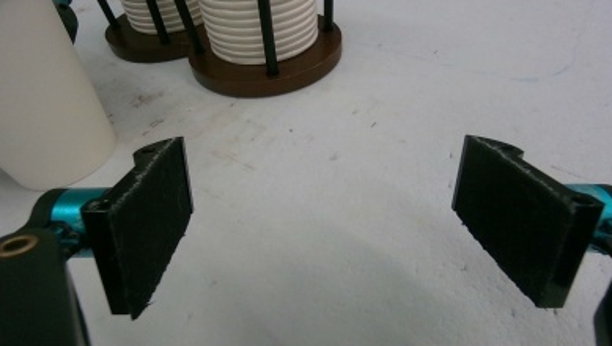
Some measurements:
- the surface at 532,340 / the surface at 422,126 distance: 10.6 centimeters.
- estimated depth of the surface at 469,33: 24.5 centimeters.
- the surface at 532,340 z-depth: 10.9 centimeters.
- the surface at 394,60 camera range: 22.9 centimeters.
